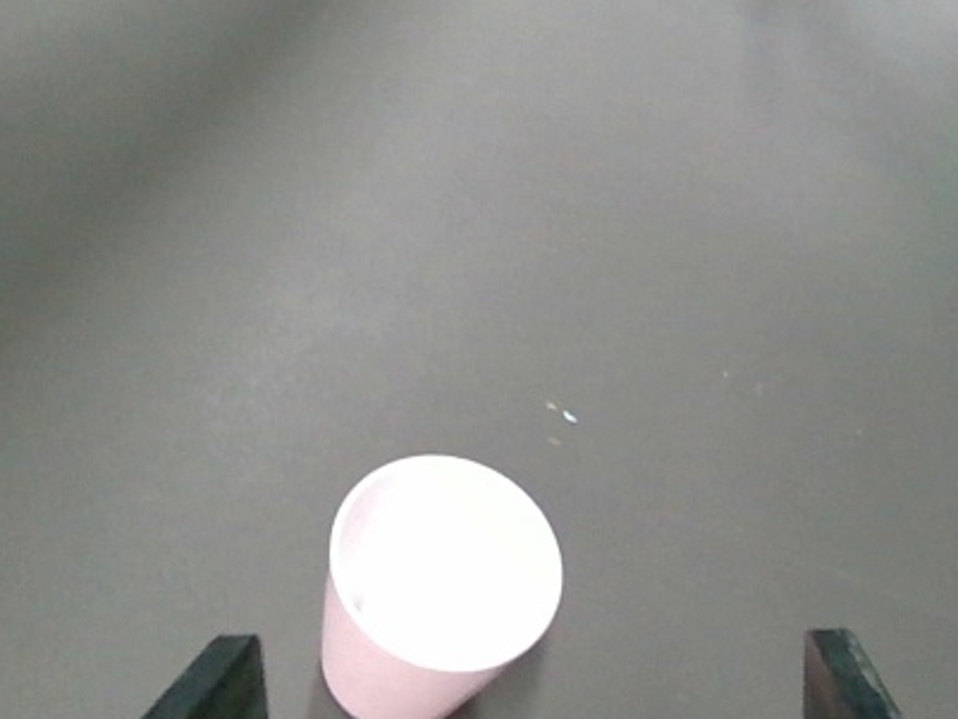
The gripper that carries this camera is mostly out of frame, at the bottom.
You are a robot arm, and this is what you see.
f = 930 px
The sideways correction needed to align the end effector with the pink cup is 0.048m left.
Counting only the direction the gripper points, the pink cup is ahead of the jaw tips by 0.175m.
